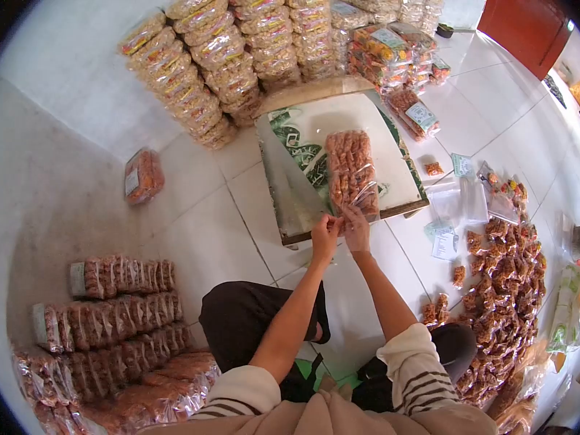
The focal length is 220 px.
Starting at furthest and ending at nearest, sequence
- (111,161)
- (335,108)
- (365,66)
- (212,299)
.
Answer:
(111,161)
(365,66)
(335,108)
(212,299)

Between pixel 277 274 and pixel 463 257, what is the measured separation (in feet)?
2.101

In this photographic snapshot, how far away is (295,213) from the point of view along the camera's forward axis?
550 mm

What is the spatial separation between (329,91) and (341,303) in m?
0.635

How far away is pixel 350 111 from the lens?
0.570 metres

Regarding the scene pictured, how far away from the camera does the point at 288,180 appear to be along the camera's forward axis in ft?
1.850

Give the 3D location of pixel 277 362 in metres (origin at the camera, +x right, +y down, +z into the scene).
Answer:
(-0.021, 0.222, 0.289)

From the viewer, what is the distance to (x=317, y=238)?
18.10 inches

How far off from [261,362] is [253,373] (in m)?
0.061

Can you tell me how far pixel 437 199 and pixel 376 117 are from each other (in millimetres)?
350

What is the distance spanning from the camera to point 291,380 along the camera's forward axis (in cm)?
39.2

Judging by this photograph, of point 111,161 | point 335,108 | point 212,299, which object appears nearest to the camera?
point 212,299

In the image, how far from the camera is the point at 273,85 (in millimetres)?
714

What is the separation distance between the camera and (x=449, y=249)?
60.0cm

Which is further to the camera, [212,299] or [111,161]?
[111,161]

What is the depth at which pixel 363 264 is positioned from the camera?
431 millimetres

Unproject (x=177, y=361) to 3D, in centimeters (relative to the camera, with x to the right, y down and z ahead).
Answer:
(-34.1, 42.2, 49.7)

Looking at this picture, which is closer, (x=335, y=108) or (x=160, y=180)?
(x=335, y=108)

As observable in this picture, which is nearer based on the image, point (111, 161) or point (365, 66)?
point (365, 66)

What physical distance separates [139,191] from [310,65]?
0.860 m

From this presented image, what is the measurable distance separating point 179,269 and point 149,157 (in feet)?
1.704

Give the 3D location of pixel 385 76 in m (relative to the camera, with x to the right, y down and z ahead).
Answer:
(0.329, -0.500, 0.616)

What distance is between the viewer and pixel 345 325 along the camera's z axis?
60.4 cm
